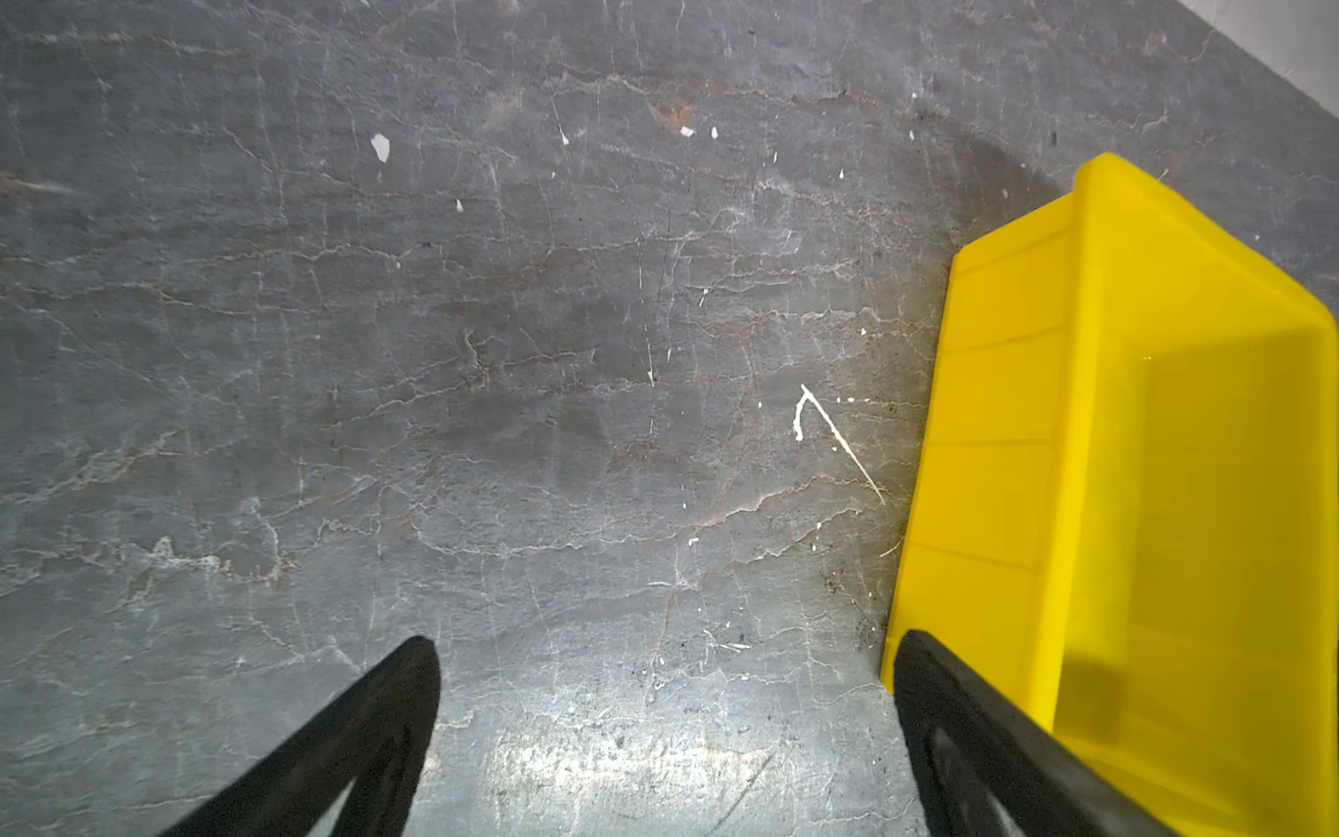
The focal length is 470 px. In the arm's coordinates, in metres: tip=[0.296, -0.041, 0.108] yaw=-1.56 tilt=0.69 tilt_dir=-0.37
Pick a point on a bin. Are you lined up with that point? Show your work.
Bin: at (1123, 547)
Spot straight below the gripper: (591, 577)
Offset right in the picture ≈ 0.311 m
Offset up in the picture ≈ -0.003 m
Picture right, in the arm's axes = (cos(yaw), sin(yaw)) = (cos(-1.56), sin(-1.56)) = (0.011, -1.000)
Picture up, in the arm's axes = (-sin(yaw), cos(yaw)) = (1.000, 0.011)
Move = offset right · picture right + offset up · picture up = 0.311 · (0.011, -1.000) + (-0.003) · (1.000, 0.011) = (0.000, -0.311) m
Target = tip + move = (0.296, -0.041) + (0.000, -0.311) = (0.296, -0.352) m
Length of the move = √(0.000² + (-0.311)²) = 0.311 m
Lined up (within 0.02 m)? 0.311 ≥ 0.02, so no
